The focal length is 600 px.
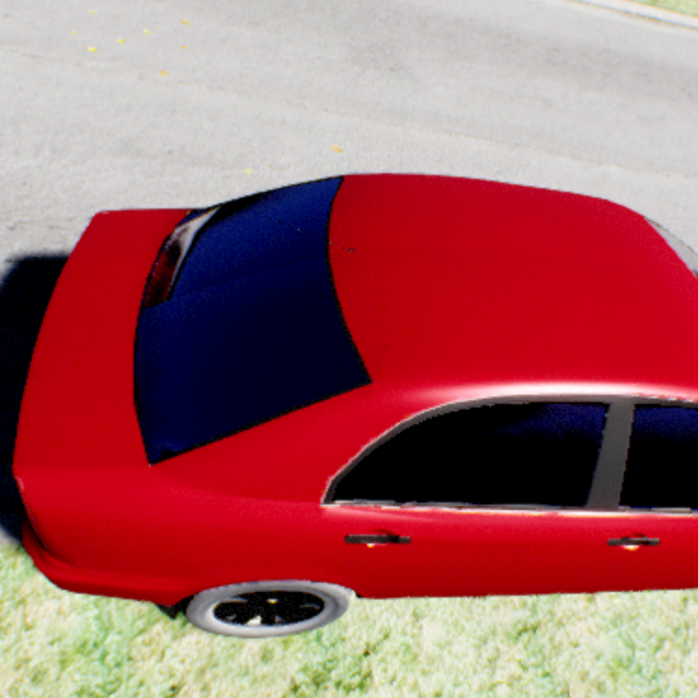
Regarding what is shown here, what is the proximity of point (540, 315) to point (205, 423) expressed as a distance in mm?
1284

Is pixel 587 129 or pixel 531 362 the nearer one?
pixel 531 362

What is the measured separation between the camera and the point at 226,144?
215 inches

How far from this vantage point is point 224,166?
525 centimetres

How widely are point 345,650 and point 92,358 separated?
1.79 metres

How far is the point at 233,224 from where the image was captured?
277cm

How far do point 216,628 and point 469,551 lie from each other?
1.22 metres

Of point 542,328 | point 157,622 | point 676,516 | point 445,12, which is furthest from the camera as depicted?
point 445,12

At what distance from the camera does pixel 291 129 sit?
5.77 m

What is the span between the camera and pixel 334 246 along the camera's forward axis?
242 cm

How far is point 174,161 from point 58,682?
397 cm

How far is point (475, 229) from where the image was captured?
2.53m

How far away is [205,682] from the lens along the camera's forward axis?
2665 millimetres

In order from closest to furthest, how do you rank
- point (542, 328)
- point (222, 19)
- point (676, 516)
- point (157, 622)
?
point (542, 328)
point (676, 516)
point (157, 622)
point (222, 19)

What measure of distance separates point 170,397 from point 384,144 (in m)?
4.38

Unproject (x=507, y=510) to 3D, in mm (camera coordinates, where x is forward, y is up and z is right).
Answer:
(2225, -631, 616)

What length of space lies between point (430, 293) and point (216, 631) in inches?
71.2

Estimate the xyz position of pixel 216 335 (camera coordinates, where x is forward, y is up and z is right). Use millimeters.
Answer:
(2287, 40, -488)

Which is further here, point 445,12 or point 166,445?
point 445,12

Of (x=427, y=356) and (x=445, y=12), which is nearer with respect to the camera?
(x=427, y=356)

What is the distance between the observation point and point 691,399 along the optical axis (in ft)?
7.02

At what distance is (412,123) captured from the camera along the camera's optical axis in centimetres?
620

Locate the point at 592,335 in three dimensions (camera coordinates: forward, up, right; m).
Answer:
(2.20, 0.04, 0.93)
